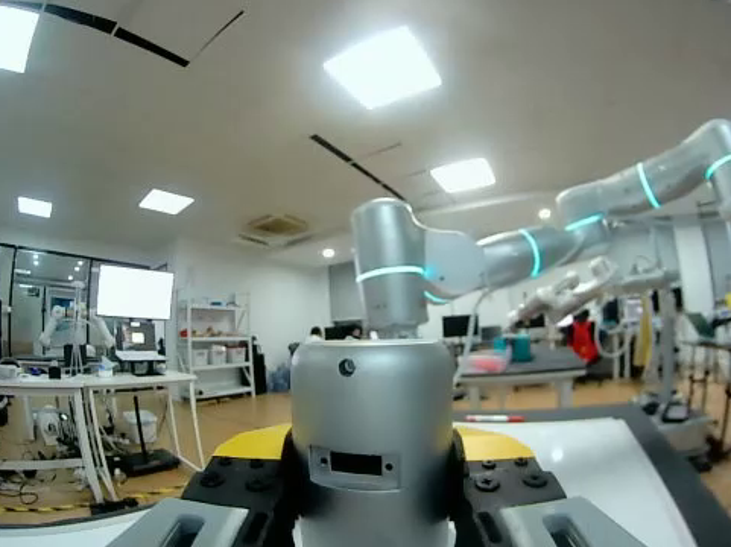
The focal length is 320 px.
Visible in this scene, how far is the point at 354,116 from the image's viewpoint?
2.374 meters

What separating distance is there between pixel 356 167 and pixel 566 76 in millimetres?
2162

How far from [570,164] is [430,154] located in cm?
162.9

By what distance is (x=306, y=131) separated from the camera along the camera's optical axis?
253.2cm

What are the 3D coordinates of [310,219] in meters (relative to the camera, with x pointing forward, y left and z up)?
(4.477, 0.775, 0.765)

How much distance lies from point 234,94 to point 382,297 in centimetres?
225.6

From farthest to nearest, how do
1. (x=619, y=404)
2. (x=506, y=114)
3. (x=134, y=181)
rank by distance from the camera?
(x=134, y=181), (x=506, y=114), (x=619, y=404)

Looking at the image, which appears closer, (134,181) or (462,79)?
(462,79)

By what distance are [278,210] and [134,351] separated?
270.1 cm

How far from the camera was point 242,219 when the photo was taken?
4245 mm

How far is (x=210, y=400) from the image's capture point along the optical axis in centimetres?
420.5

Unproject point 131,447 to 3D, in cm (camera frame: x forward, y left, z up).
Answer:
(189.7, 202.3, -143.3)

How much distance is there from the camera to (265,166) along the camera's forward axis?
9.851ft

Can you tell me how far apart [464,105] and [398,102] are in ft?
1.710

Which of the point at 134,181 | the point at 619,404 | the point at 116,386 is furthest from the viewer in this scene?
the point at 134,181

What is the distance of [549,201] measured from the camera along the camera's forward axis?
372.8 centimetres

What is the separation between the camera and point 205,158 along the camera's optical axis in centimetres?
269.5

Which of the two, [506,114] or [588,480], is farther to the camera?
[506,114]

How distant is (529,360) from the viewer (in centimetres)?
177.6

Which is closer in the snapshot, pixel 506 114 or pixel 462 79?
pixel 462 79

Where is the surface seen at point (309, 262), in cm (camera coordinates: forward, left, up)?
(631.2, 111.1, 22.9)

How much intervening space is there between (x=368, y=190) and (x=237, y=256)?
2913 millimetres

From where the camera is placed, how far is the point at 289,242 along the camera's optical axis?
535.2cm
